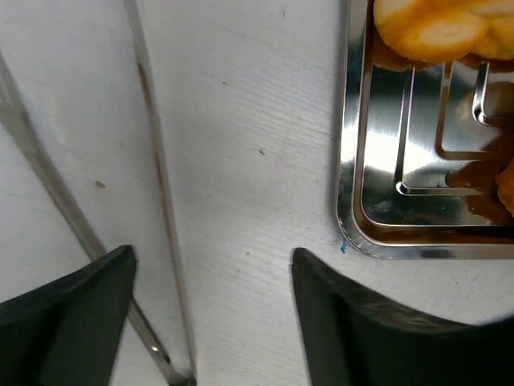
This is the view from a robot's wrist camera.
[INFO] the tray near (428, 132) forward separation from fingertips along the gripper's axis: 3.8 in
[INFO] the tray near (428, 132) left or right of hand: Right
